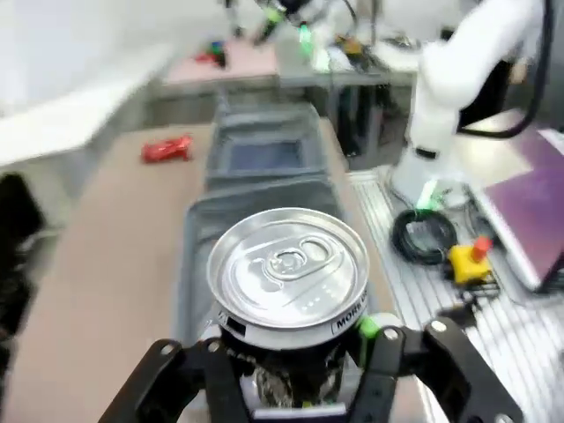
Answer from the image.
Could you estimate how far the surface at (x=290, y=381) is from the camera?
about 10.5 cm

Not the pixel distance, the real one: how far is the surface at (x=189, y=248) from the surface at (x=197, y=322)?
about 9.8 cm

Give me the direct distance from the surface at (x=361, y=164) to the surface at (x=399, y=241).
about 141.2 cm

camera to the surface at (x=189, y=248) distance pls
about 41.4 cm

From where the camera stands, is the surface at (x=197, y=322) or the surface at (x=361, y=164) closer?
the surface at (x=197, y=322)

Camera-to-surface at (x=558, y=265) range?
about 49.5 cm

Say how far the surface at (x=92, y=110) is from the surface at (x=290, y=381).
about 129.8 cm

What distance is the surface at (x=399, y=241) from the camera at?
about 67.2 cm

